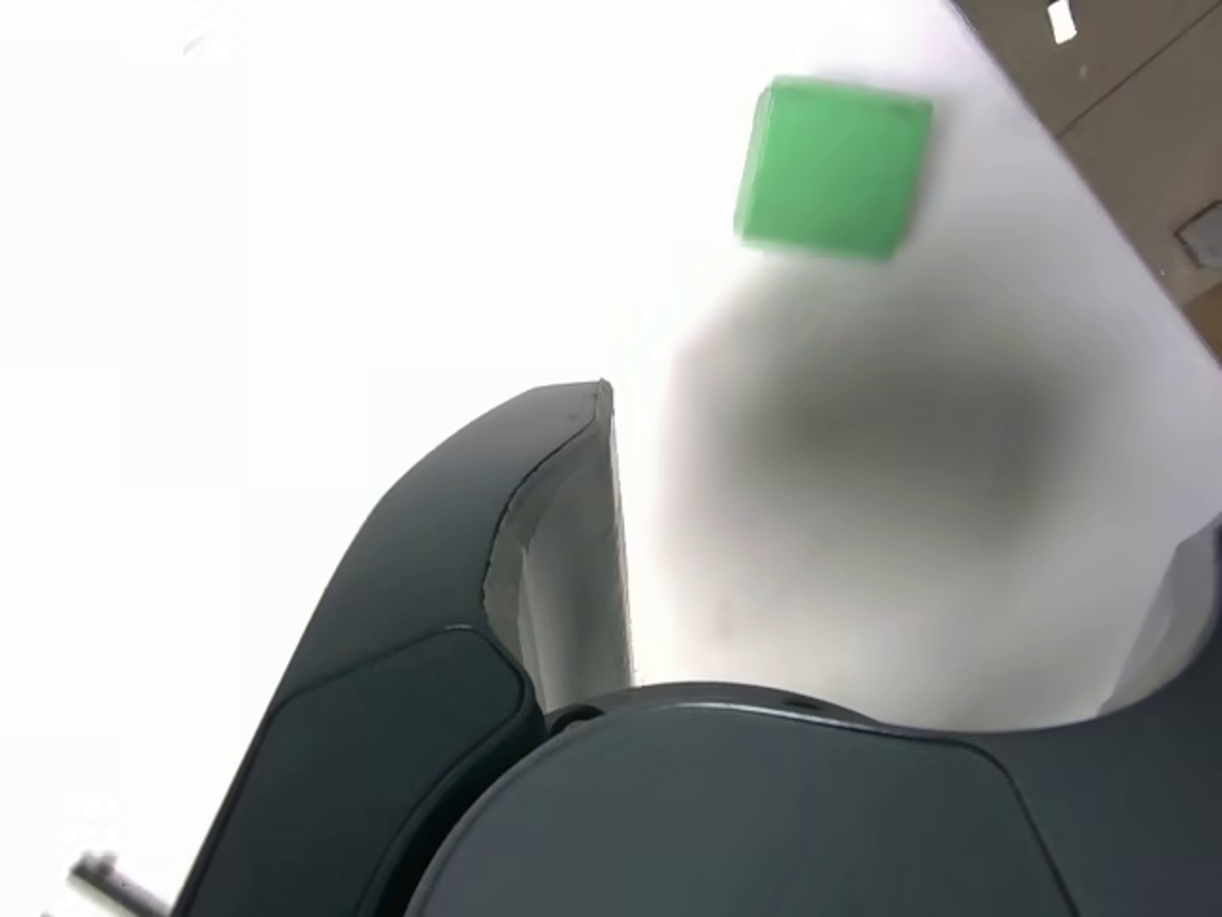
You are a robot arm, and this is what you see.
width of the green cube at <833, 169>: 0.045 m.
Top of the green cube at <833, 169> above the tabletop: 0.033 m.
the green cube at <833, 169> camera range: 0.194 m.
